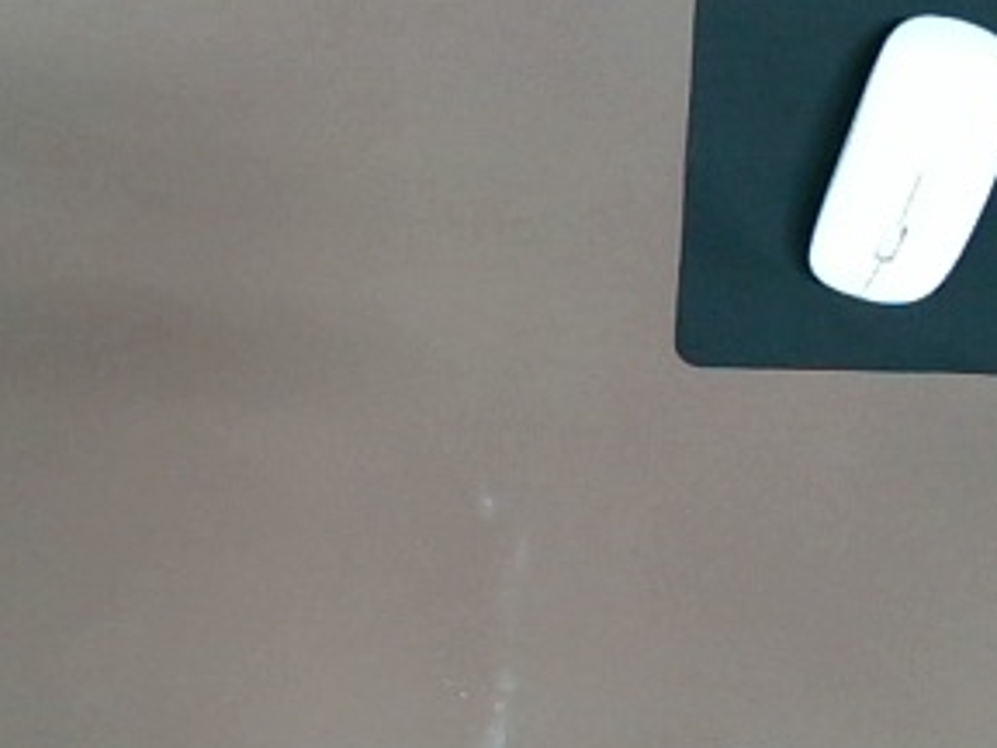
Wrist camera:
1. Determine the physical width of the mouse.
5.9cm
2. Give me a length estimate for the mouse.
11.2cm
